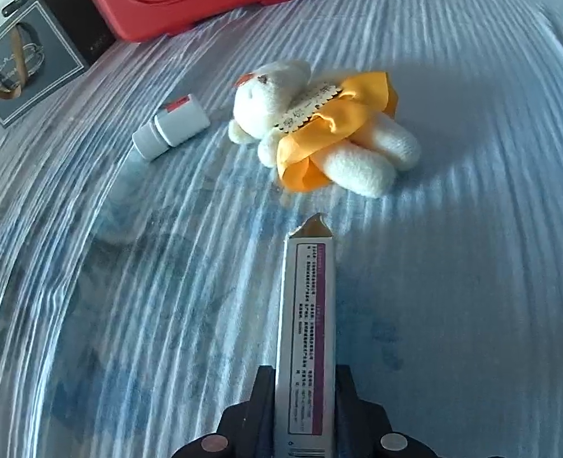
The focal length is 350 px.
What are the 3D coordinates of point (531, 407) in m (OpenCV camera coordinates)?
(0.092, 0.061, 0.089)

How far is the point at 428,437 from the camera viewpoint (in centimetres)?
9.7

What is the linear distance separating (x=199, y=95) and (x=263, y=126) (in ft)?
0.383

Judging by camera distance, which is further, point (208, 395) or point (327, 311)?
point (208, 395)

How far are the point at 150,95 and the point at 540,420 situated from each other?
1.203 feet

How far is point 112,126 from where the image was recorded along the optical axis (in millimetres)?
292

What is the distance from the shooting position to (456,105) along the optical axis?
0.183 meters

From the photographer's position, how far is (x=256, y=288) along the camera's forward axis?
15.1 centimetres

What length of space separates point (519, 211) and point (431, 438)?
109mm

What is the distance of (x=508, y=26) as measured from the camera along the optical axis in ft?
0.764

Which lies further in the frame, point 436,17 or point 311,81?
point 436,17

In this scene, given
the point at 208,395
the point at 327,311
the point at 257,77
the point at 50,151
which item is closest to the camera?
the point at 327,311

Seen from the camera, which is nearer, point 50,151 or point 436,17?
point 436,17

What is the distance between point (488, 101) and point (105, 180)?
273mm

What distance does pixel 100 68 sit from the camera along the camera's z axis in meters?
0.434

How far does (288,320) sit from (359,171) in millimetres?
80

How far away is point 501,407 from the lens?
0.307 feet

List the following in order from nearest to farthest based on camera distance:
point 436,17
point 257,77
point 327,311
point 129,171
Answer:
point 327,311 < point 257,77 < point 129,171 < point 436,17

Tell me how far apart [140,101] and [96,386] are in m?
0.257

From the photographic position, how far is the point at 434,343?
0.115 m

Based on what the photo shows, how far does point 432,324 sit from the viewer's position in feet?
0.393

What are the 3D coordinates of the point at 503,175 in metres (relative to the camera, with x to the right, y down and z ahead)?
(0.110, -0.032, 0.147)

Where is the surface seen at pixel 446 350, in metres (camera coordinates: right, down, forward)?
(0.061, 0.044, 0.112)
